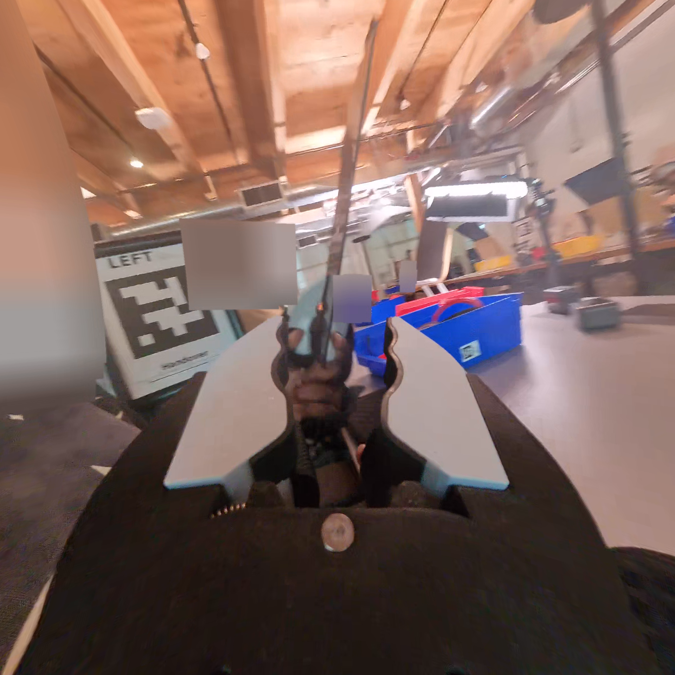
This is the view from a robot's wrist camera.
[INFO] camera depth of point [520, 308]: 21.7 inches
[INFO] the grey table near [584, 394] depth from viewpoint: 13.7 inches
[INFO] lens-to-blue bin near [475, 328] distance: 20.3 inches
